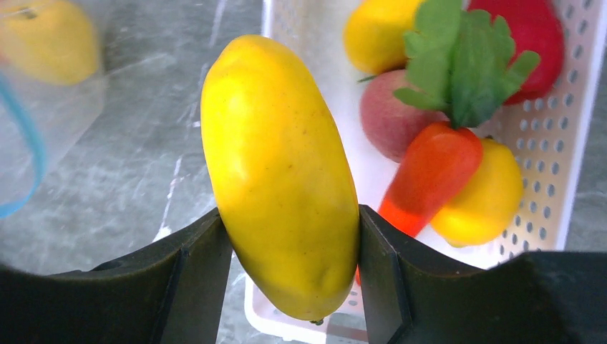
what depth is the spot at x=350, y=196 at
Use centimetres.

Around 12.1 centimetres.

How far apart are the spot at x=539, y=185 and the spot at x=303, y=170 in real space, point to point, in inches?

Straight line: 8.1 inches.

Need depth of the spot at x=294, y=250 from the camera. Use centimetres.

Estimated at 11.1 centimetres.

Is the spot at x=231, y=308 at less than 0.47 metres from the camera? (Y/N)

Y

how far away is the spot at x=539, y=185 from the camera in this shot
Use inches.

It's about 8.7 inches away.

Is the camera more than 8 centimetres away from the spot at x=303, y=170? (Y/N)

Y

